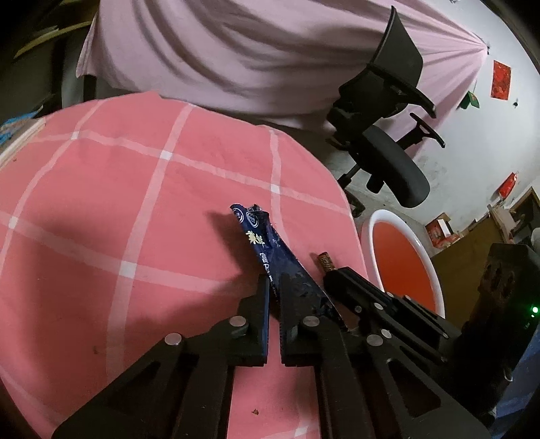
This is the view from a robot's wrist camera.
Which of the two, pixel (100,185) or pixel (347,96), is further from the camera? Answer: pixel (347,96)
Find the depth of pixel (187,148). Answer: 7.0 inches
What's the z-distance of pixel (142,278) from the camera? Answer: 4.2 inches
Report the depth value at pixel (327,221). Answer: 8.9 inches
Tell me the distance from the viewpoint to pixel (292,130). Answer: 38.7 inches
